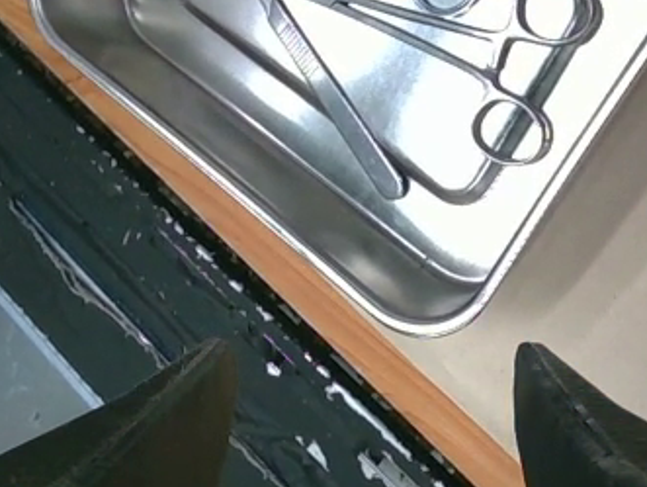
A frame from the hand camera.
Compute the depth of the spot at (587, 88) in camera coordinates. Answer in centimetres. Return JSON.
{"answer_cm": 25.2}
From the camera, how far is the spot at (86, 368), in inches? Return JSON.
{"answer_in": 16.8}
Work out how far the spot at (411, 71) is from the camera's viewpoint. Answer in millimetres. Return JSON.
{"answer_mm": 288}
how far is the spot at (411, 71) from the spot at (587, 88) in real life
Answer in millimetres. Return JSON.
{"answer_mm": 68}
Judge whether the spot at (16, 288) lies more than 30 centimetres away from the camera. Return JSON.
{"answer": true}
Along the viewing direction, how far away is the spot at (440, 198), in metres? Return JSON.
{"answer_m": 0.290}
